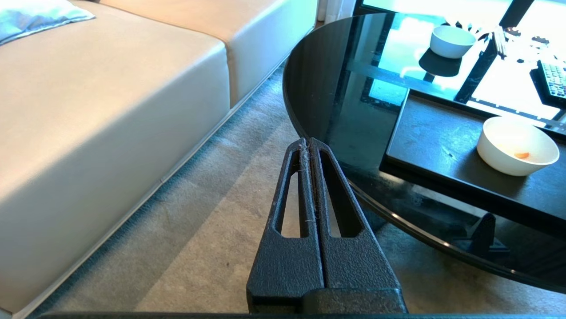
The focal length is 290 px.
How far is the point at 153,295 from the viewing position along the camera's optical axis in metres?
0.76

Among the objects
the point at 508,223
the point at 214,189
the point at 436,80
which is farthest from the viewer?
the point at 214,189

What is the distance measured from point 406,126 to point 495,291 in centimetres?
60.4

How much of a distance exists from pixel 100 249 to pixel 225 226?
0.36 meters

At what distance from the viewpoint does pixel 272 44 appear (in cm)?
121.5

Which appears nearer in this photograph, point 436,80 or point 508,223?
point 508,223

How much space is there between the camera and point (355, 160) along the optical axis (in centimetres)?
52.9

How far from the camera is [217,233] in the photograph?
0.90m

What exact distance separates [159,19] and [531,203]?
1098 millimetres

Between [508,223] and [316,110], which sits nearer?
[508,223]

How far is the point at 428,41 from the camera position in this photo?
35.40 inches

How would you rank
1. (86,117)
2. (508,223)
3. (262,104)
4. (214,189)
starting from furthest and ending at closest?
(262,104), (214,189), (86,117), (508,223)

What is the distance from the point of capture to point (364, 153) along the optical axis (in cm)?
54.3

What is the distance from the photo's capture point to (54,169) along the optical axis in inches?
20.45

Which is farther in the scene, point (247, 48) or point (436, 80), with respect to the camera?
point (247, 48)

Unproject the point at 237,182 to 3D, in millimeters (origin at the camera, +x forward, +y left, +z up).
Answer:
(1045, 166, -83)

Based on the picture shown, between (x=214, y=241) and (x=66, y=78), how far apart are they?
56.5 cm

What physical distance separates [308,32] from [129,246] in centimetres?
135.6

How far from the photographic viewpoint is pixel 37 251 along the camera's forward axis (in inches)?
21.71

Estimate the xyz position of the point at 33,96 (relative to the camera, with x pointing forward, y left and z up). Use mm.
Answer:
(615, 530, 133)

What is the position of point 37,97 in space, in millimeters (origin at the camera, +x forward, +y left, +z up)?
(613, 520, 131)

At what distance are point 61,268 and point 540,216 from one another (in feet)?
3.01

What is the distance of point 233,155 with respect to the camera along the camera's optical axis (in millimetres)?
1135
